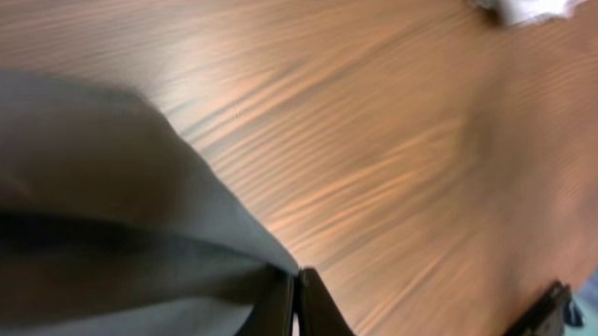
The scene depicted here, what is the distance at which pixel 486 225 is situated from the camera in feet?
1.422

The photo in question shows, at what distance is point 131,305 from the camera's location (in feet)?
0.672

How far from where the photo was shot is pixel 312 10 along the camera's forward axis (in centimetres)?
28.2

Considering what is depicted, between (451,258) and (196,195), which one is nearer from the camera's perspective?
(196,195)

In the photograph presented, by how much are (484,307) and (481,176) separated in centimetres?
20.2

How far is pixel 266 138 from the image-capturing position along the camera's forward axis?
0.277 m

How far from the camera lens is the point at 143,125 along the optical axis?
22.5 cm

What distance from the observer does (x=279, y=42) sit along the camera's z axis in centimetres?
27.2

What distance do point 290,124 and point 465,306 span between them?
1.203 ft

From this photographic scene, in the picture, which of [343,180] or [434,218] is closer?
[343,180]

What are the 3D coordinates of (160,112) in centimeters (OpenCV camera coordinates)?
(-10.6, -4.2, 23.7)

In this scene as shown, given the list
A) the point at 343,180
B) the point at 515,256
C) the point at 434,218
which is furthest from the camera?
the point at 515,256

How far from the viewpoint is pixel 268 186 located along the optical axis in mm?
284

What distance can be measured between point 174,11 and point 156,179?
12.7 centimetres

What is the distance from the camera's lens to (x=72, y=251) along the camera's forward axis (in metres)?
0.200

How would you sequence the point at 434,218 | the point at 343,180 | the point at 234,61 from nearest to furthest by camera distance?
the point at 234,61, the point at 343,180, the point at 434,218

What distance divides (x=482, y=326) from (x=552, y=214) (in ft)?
0.726

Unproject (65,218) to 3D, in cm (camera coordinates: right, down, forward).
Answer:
(-15.2, 3.3, 20.1)

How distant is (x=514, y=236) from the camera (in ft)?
1.541

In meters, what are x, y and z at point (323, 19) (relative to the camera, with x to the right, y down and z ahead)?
(0.023, -0.137, 0.288)

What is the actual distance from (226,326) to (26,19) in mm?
247

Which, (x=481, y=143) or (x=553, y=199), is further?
(x=553, y=199)

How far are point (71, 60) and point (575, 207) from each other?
28.86 inches
